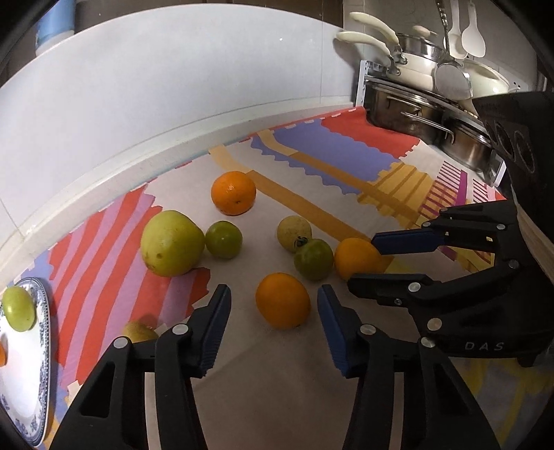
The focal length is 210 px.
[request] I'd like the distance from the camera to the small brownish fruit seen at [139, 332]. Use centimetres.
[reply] Roughly 10.1 centimetres
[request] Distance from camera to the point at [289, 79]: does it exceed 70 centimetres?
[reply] No
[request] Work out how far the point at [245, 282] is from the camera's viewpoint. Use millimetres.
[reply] Roughly 152 millimetres
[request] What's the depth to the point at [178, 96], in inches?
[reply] Roughly 8.4 inches
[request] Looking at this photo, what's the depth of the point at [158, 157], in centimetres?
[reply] Roughly 23.4 centimetres
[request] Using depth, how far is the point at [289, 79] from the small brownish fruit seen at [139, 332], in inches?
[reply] Roughly 16.3 inches
